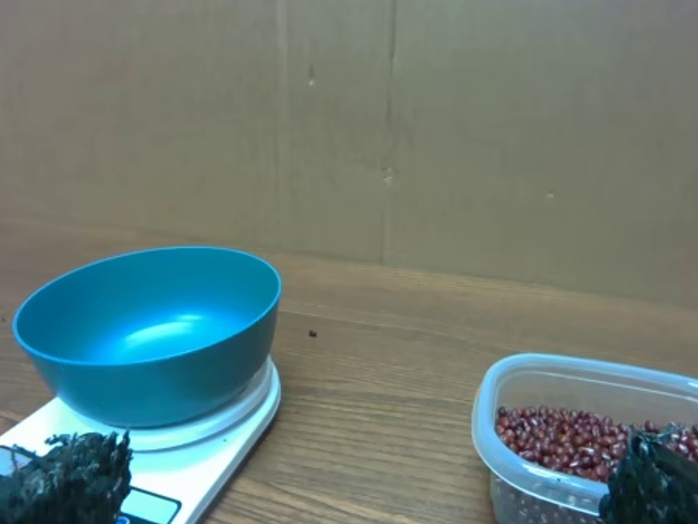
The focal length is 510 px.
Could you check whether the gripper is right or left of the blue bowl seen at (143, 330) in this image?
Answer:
right
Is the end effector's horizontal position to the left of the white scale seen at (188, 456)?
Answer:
nope
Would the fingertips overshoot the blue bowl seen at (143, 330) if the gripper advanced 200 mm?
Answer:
nope
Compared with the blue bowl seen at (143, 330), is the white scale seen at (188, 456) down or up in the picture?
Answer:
down
